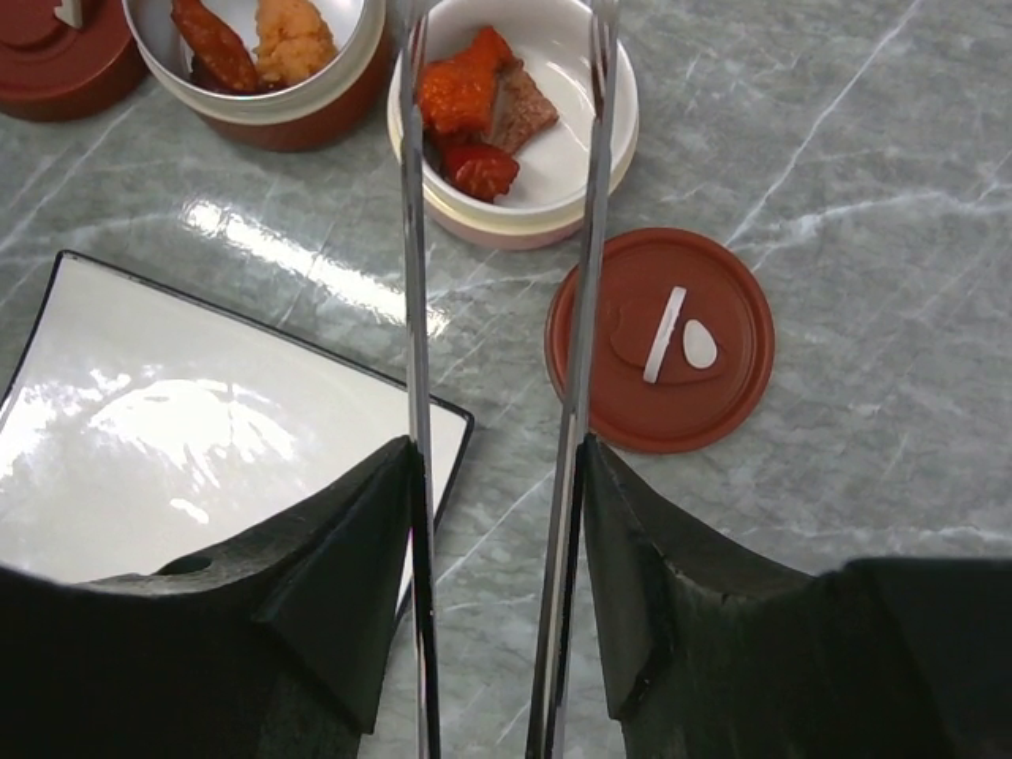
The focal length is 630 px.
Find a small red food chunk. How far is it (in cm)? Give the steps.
Position in the image: (483, 173)
Opposite edges: (444, 152), (509, 184)
Apparent span = √((509 − 444)² + (184 − 152)²) = 72 px
Actual span ≈ 3.3 cm
Depth = focal length × actual span / apparent span = 630 × 3.3 / 72 = 28.9 cm
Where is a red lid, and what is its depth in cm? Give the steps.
Position in the image: (693, 407)
Opposite edges: (675, 451), (694, 234)
Apparent span = √((694 − 675)² + (451 − 234)²) = 218 px
Actual span ≈ 10.9 cm
Depth = focal length × actual span / apparent span = 630 × 10.9 / 218 = 31.5 cm
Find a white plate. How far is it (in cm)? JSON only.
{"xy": [166, 422], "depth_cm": 30.4}
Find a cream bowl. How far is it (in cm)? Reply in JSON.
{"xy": [546, 32], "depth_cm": 29.8}
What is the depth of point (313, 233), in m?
0.32
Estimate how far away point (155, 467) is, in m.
0.30
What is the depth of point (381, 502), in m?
0.12
